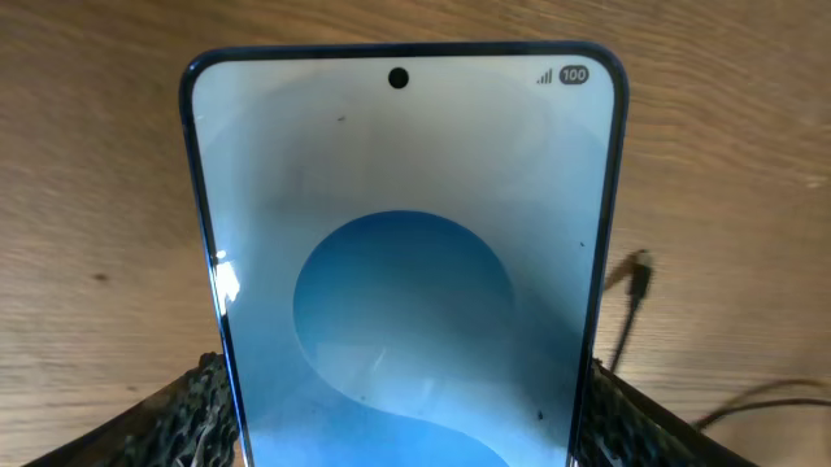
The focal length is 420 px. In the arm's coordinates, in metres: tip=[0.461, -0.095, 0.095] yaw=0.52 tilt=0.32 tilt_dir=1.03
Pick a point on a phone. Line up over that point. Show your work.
Phone: at (405, 164)
Going straight down, the gripper lands at: (411, 383)
Gap right in the picture ≈ -0.003 m
Gap up in the picture ≈ 0.050 m
Picture right, in the arm's axes = (cos(yaw), sin(yaw)) = (cos(0.52), sin(0.52)) = (0.868, 0.497)
Picture up, in the arm's axes = (-sin(yaw), cos(yaw)) = (-0.497, 0.868)
Move = gap right × picture right + gap up × picture up = -0.003 × (0.868, 0.497) + 0.050 × (-0.497, 0.868) = (-0.027, 0.042) m
Target = tip + move = (0.461, -0.095) + (-0.027, 0.042) = (0.434, -0.053) m
Distance to move = √((-0.027)² + 0.042²) = 0.050 m
Lined up before the move (within 0.02 m)? 0.050 ≥ 0.02, so no
